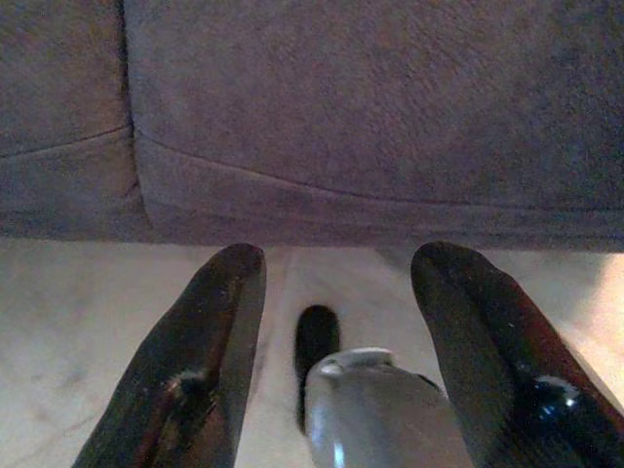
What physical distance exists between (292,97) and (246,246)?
0.140m

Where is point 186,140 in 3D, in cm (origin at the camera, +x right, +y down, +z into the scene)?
(-7.7, -5.5, 23.5)

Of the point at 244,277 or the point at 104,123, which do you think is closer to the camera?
the point at 244,277

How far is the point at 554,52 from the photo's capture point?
0.619ft

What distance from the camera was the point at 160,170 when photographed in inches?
9.95

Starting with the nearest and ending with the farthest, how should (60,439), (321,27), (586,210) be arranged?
(321,27) → (586,210) → (60,439)

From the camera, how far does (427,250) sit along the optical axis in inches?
3.90

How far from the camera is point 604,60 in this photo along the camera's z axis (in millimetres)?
187

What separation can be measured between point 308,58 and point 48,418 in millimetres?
718

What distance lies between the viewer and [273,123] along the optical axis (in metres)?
0.219

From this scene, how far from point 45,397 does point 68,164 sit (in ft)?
1.859

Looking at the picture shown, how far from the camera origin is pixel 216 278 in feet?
0.250

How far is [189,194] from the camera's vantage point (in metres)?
0.265

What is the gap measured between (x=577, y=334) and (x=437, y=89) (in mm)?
633

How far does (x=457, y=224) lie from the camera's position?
25.9cm

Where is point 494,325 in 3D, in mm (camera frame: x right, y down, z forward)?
(30, 15, 65)

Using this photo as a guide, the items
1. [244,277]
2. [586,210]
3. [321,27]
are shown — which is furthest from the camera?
[586,210]

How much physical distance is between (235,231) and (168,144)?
0.290ft

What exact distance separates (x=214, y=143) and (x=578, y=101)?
19.3cm

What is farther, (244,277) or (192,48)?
(192,48)

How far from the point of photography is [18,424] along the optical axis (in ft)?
2.076

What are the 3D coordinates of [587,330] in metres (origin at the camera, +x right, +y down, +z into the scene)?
(0.449, 0.161, 0.652)

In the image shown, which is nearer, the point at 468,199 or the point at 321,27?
the point at 321,27
